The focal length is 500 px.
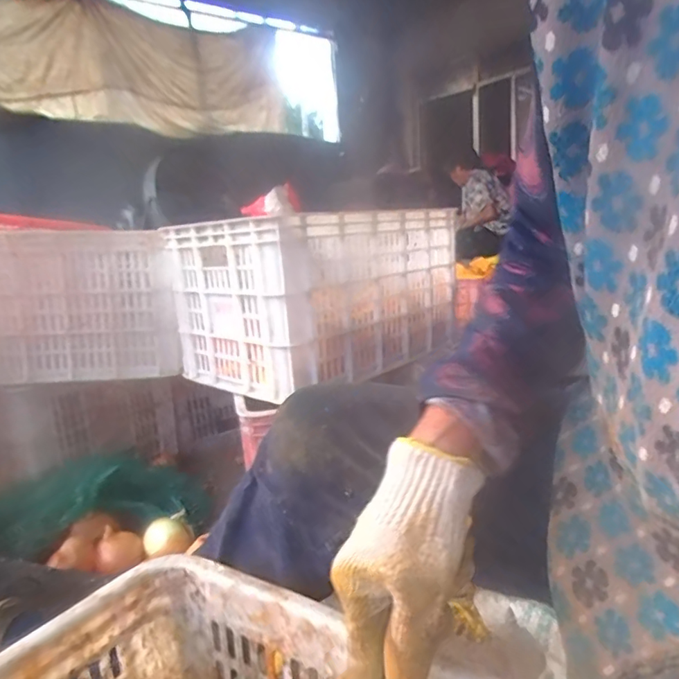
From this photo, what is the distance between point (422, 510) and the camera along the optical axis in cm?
27.1

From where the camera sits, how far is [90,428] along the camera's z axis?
1.154 metres

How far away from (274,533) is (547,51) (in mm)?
394

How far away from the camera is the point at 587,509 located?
0.309 m

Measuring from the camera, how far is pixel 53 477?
97.5cm

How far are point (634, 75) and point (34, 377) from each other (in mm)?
1132

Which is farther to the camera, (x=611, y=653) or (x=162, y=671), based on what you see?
(x=162, y=671)

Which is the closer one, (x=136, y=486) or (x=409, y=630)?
(x=409, y=630)

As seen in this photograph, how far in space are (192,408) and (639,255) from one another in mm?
1295

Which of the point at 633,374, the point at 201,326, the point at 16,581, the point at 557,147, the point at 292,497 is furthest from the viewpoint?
the point at 201,326

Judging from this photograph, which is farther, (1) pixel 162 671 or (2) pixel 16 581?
(2) pixel 16 581

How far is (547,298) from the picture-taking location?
1.050ft

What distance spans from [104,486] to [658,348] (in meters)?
1.010

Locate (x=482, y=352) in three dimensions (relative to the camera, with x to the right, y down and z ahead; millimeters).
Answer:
(90, 8, 316)

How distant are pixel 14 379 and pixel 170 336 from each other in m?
0.324

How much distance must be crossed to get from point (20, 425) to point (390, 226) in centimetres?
86.8

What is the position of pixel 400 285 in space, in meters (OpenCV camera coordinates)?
(0.115, -0.102, 0.941)

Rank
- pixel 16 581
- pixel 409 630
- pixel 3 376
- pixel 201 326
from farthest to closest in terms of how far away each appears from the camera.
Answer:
pixel 3 376
pixel 201 326
pixel 16 581
pixel 409 630

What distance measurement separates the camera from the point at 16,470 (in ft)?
3.615

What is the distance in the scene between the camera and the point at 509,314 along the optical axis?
13.04 inches

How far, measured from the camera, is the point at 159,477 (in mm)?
1042

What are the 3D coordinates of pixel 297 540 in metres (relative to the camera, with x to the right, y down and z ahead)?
(-0.035, 0.169, 0.423)

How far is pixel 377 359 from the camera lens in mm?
912
